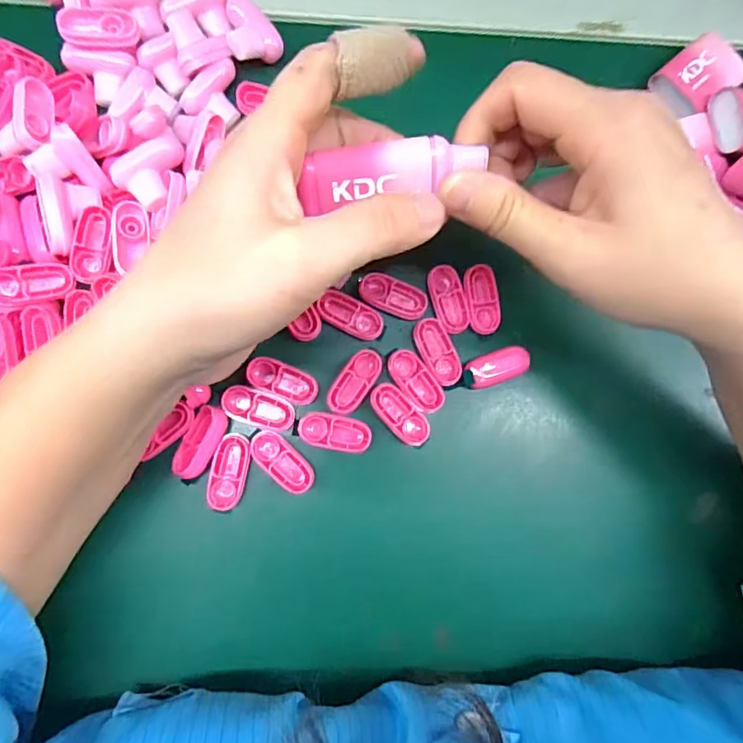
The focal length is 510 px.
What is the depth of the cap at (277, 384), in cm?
23.9
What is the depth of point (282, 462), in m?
0.233
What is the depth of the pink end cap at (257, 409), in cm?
23.6
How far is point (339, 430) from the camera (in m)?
0.238
